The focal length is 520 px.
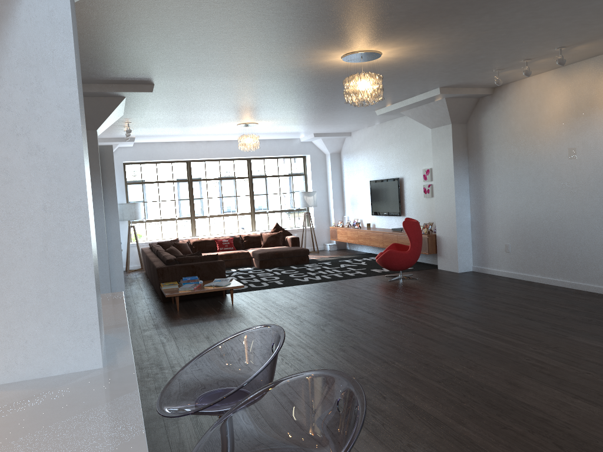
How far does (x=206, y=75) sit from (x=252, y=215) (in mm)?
7659

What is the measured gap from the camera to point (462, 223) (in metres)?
8.97

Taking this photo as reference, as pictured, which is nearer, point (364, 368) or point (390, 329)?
point (364, 368)

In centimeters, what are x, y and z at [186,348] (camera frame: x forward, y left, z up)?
(544, 120, -127)

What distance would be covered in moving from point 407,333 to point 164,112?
5.42 meters

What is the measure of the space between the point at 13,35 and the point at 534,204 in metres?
7.24

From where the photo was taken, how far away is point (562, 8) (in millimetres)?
4573

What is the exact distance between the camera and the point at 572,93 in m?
6.87

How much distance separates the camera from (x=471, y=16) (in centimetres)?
464

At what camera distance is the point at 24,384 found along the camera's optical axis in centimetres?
199

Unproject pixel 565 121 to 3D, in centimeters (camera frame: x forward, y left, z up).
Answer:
(701, -354, 140)

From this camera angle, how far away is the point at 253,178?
44.8 ft

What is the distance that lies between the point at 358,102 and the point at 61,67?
400 cm

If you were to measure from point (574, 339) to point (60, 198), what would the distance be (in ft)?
15.3

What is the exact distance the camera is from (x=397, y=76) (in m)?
6.89

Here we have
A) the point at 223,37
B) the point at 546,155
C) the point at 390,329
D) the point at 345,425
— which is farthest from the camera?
the point at 546,155

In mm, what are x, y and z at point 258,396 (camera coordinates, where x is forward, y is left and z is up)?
(1560, 128, -509)

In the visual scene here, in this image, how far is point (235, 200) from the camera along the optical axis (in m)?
13.5

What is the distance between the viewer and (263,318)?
21.4 ft

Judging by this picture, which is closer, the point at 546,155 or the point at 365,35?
the point at 365,35

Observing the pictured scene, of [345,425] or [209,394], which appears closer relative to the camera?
[345,425]

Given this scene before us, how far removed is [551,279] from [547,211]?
3.17 ft

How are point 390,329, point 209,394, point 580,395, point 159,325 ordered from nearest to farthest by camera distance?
point 209,394 < point 580,395 < point 390,329 < point 159,325
